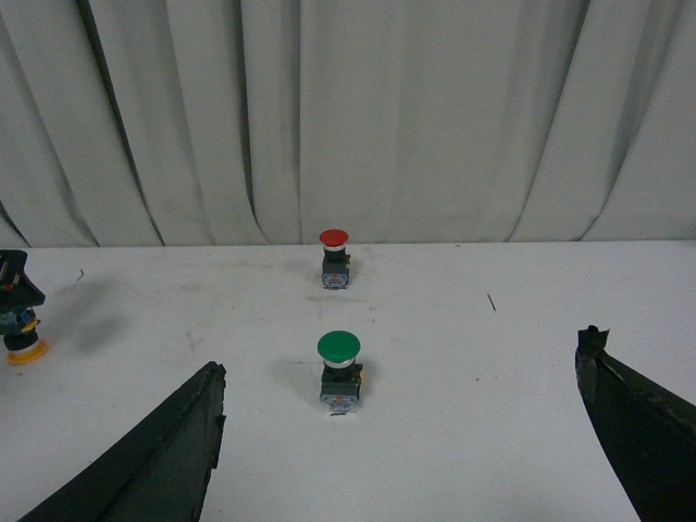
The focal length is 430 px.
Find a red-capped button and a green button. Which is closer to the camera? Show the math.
Red-capped button: pixel (332, 238), depth ≈ 56.4 cm
Green button: pixel (339, 345), depth ≈ 38.5 cm
Compare the depths: 38.5 < 56.4
Answer: green button
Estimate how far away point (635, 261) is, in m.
0.648
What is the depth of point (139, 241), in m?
0.704
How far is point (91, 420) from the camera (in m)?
0.413
